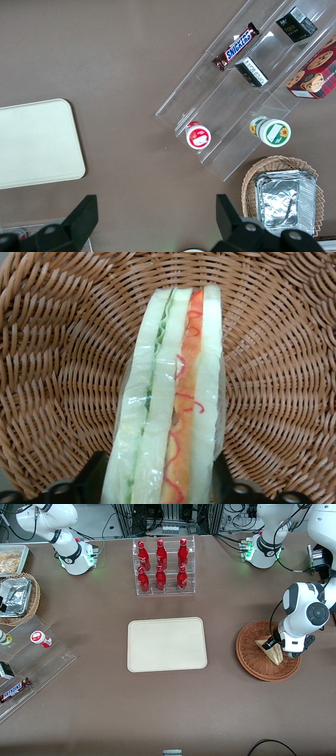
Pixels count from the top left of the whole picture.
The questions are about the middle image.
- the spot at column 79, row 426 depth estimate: 9.2 in
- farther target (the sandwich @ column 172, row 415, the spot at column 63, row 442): the spot at column 63, row 442
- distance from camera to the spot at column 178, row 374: 5.5 in
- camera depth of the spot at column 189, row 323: 6.1 in
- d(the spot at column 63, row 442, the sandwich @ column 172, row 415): 5.6 in
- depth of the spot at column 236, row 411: 8.5 in
